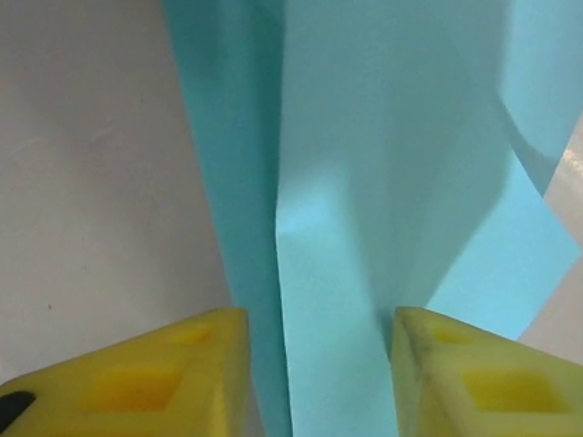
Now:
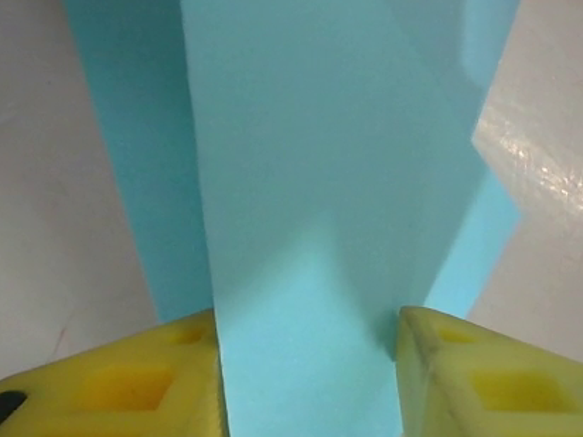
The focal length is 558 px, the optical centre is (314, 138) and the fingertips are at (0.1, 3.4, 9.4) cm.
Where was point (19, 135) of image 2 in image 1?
[115, 150]
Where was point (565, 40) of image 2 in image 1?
out of view
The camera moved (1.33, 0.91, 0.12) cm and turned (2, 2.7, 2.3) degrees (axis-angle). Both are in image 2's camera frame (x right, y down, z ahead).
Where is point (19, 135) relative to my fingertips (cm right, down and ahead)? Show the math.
Same point in image 1: (115, 150)
Lens distortion: small
Corrected for the turn = (115, 150) rotated by (-2, -2.7, -2.3) degrees = (86, 179)
Disparity in x = 86 − 19 = 67 px
Pixels from centre = 86 − 314 = -228 px
Depth = (focal length × move right − pixels from centre × move ahead) ÷ disparity = (558 × 1.33 − (-228) × 0.12) ÷ 67 = (742.14 − (-27.36)) ÷ 67 = 769.5 ÷ 67 = 11.5 cm
Right of the camera = (x − centre x) × depth ÷ focal length = (19 − 314) × 11.5 ÷ 558 = -6.1 cm
Down from the camera = (y − centre y) × depth ÷ focal length = (135 − 138) × 11.5 ÷ 558 = -0.1 cm
From the fingertips = (right, down, depth) − fingertips = (-6.1, -0.1, 11.5) − (0.1, 3.4, 9.4) = (-6.2, -3.5, 2.1) cm
If I closed now, would that point be between the fingertips? no
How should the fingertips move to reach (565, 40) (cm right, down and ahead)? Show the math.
Same point in image 1: out of view, so can't triangulate
Depth ≈ 13.9 cm
Right of the camera = (x − centre x) × depth ÷ focal length = (565 − 314) × 13.9 ÷ 558 = 6.3 cm
Down from the camera = (y − centre y) × depth ÷ focal length = (40 − 138) × 13.9 ÷ 558 = -2.4 cm
From the fingertips = (right, down, depth) − fingertips = (6.3, -2.4, 13.9) − (0.1, 3.4, 9.4) = (6.2, -5.8, 4.5) cm
If I closed now, would that point be between the fingertips? no
